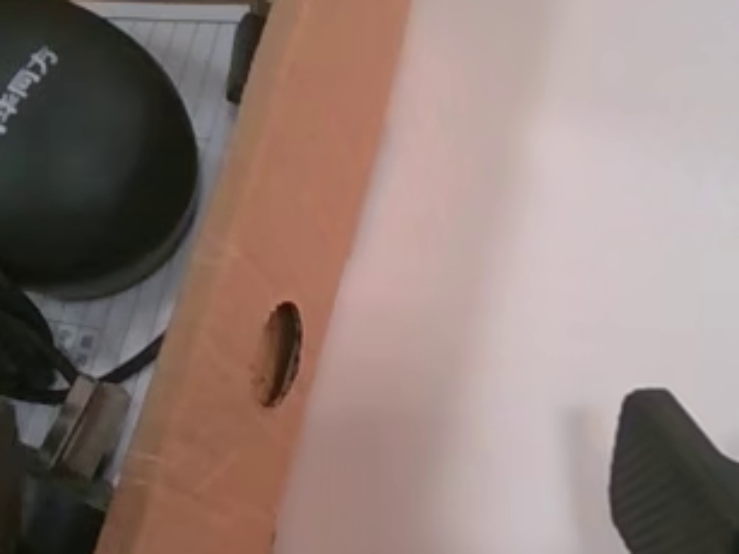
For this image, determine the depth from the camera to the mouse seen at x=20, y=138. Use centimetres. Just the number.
19.8

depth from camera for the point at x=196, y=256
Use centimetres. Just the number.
16.3

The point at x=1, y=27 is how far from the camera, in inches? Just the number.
8.3

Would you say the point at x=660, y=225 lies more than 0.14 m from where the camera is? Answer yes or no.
Yes.

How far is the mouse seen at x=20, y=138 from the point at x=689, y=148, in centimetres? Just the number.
12.6

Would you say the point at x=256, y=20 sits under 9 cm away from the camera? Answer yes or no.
No.

